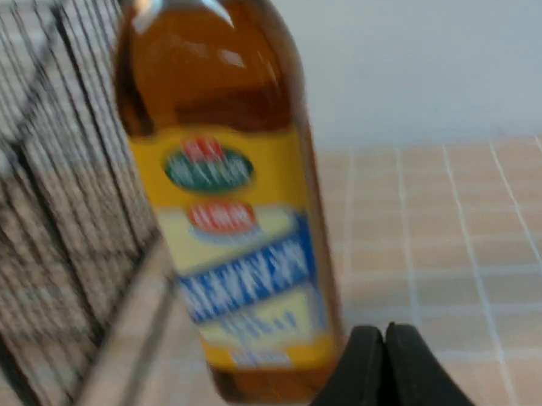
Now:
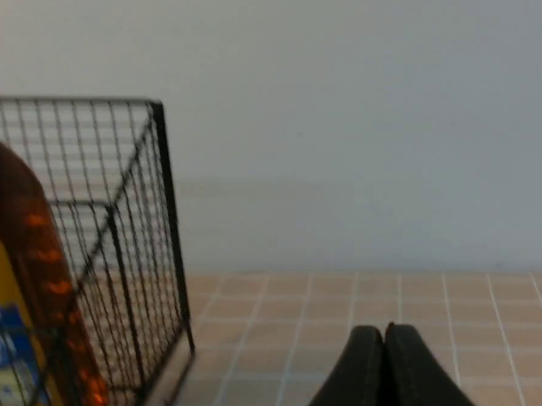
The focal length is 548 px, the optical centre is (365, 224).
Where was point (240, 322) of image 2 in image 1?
hidden
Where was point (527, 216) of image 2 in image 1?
[529, 73]
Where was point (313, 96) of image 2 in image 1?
out of view
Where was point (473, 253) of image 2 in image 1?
[474, 121]
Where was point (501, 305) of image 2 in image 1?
[505, 164]
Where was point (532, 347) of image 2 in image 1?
[538, 195]
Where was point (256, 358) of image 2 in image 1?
hidden
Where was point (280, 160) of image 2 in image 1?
hidden
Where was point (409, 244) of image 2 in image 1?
[406, 115]
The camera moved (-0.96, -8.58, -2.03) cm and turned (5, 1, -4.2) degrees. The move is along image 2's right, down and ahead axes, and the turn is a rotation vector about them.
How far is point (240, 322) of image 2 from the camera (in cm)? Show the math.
Same point in image 1: hidden, so can't triangulate
Depth by eye ~ 53.7 cm
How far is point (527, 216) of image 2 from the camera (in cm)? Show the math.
Same point in image 1: (529, 73)
Lens distortion: small
Without the rotation = (529, 73) rotated by (-5, -1, 4.2) degrees = (524, 136)
Shift in y = 136 - 216 = -80 px
Pixels from centre = 136 - 224 = -88 px
Depth = (focal length * move down - pixels from centre * move ahead) / shift = (548 * (-8.58) - (-88) * (-2.03)) / (-80) = (-4701.84 - 178.64) / (-80) = -4880.48 / (-80) = 61.0 cm
